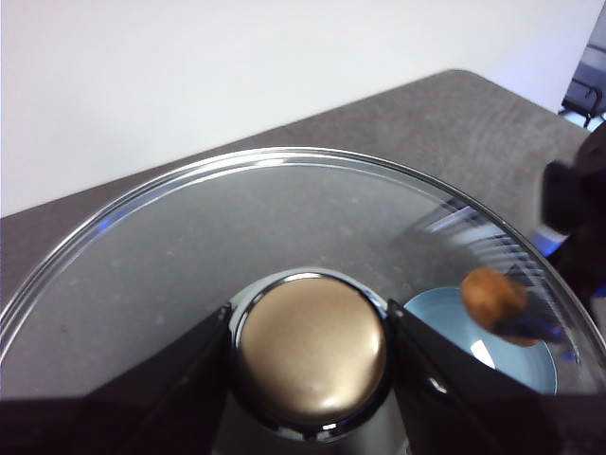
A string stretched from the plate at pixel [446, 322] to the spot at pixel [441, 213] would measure 0.37 metres.
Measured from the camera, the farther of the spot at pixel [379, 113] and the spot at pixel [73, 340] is the spot at pixel [379, 113].
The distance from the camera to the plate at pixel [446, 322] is 0.56 metres.
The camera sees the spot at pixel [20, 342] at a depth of 0.17 metres.
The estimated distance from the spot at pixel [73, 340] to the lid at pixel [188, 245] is 0.17 metres.
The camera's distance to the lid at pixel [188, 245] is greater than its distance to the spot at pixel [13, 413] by 0.50 metres.
